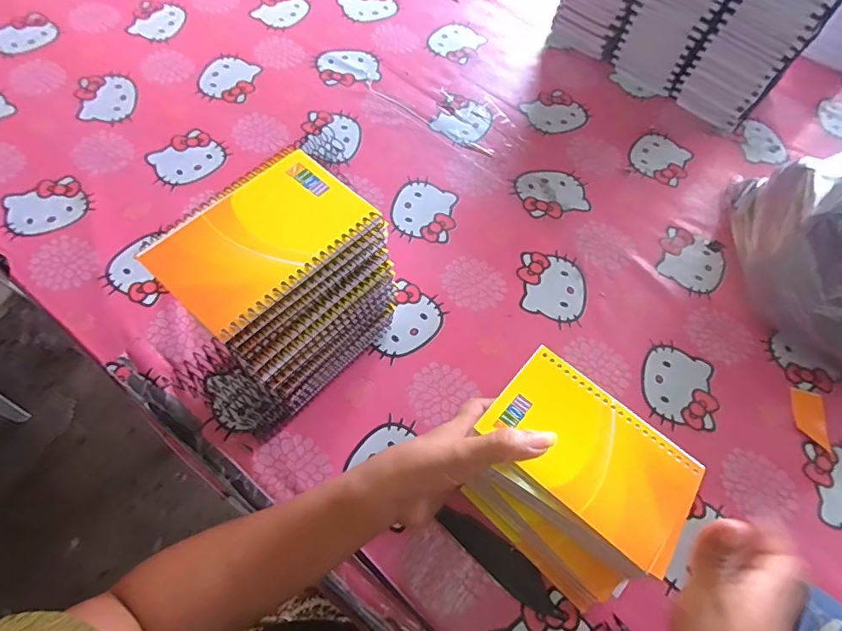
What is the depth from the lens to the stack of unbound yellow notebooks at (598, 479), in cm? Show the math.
Edges: (479, 419), (670, 564)
Actual size across the line of sight: about 16.7 cm
Apparent size = sqrt((670 - 479)^2 + (564 - 419)^2) = 240 px
Focal length: about 480 px
Distance = focal length * actual size / apparent size = 480 * 16.7 / 240 = 33.4 cm
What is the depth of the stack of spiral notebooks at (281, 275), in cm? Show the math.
Edges: (296, 149), (231, 433)
Actual size across the line of sight: about 22.7 cm
Apparent size = sqrt((296 - 231)^2 + (433 - 149)^2) = 291 px
Distance = focal length * actual size / apparent size = 480 * 22.7 / 291 = 37.4 cm
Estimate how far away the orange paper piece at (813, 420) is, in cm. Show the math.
Edges: (791, 388), (831, 453)
Actual size across the line of sight: about 7.3 cm
Apparent size = sqrt((831 - 791)^2 + (453 - 388)^2) = 76 px
Distance = focal length * actual size / apparent size = 480 * 7.3 / 76 = 46.1 cm
